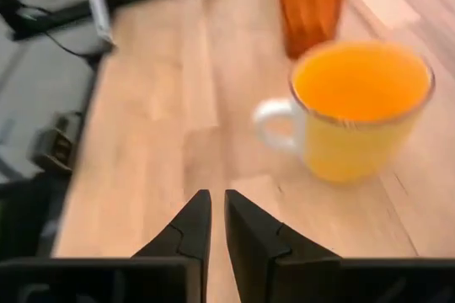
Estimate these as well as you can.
Input: What's the fingertip-to-target distance if the target is the mug at 359,106?
Output: 171 mm
